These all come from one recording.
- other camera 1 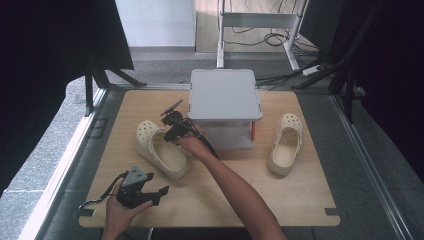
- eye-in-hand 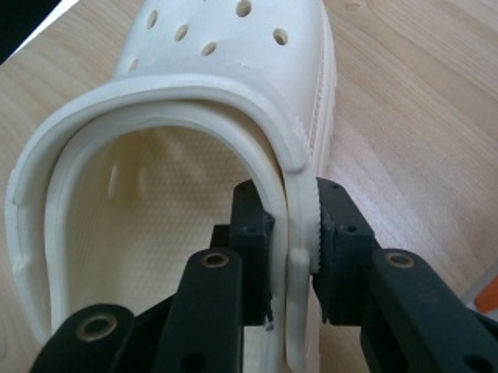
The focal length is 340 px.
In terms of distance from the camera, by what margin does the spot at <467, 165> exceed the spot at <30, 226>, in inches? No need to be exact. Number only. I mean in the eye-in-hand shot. 4
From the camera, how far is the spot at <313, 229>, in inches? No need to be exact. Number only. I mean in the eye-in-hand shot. 3
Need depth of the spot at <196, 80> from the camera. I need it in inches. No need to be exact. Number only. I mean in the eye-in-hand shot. 3
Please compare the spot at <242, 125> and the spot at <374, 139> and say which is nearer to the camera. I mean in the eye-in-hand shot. spot at <242, 125>
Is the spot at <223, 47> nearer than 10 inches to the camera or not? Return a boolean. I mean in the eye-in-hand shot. True
